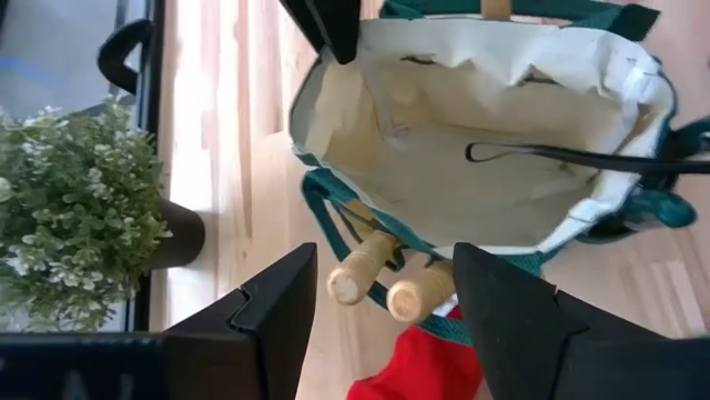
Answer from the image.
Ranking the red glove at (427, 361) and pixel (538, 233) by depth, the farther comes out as pixel (538, 233).
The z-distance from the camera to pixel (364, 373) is 0.311 metres.
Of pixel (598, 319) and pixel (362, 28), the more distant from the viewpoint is pixel (362, 28).
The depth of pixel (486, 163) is 0.306 metres.
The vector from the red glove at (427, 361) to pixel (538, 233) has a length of 0.135 metres.
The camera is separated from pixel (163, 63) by 0.497 metres.
